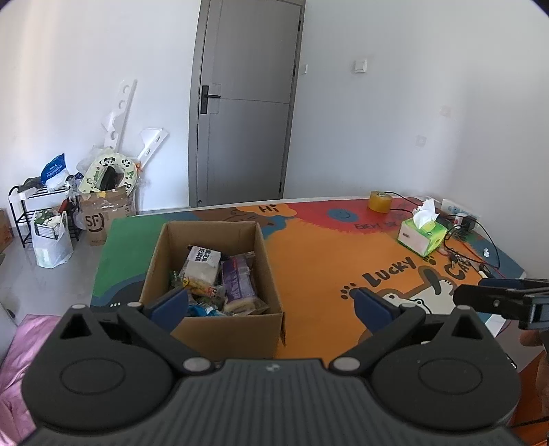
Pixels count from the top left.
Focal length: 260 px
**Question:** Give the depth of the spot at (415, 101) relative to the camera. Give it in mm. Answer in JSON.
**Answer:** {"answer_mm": 951}

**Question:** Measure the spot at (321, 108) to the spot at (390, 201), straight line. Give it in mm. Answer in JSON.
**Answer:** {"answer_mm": 1168}

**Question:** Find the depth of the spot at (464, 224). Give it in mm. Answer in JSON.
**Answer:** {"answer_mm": 723}

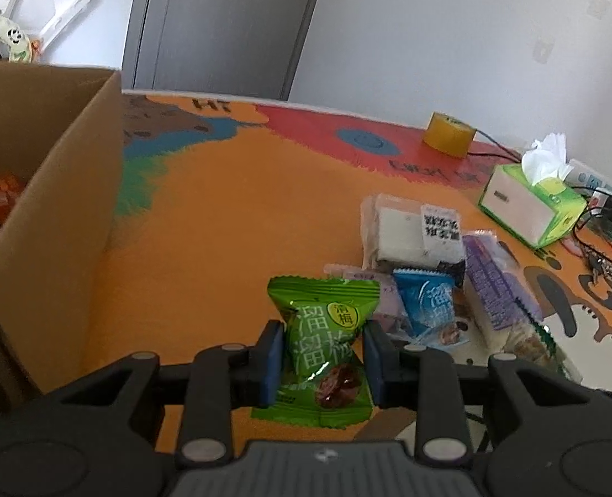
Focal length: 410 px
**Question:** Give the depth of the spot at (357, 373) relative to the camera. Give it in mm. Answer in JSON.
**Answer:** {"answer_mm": 138}

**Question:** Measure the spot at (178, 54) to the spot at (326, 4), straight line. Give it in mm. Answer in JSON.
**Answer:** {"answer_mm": 727}

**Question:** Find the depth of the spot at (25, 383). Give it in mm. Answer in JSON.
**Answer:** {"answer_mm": 95}

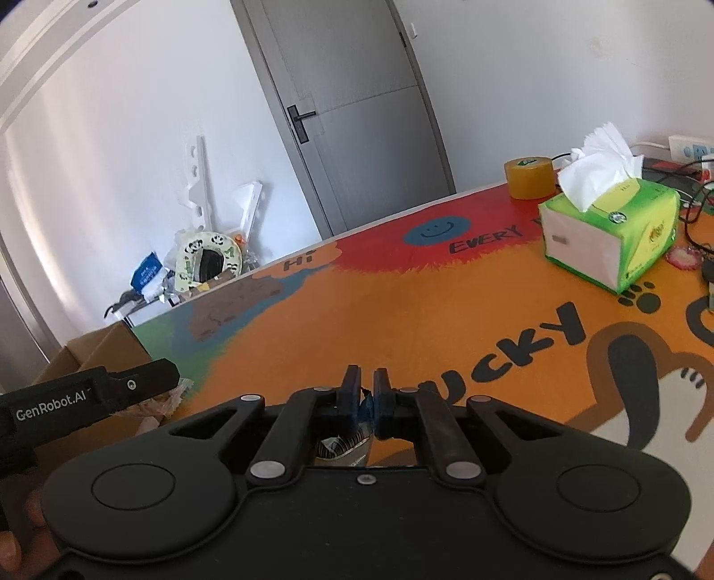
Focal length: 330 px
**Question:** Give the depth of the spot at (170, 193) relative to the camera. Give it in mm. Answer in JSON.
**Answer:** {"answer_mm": 1674}

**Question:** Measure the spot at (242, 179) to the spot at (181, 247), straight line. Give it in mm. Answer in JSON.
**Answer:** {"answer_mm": 520}

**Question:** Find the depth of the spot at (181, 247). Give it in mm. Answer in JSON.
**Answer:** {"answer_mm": 1505}

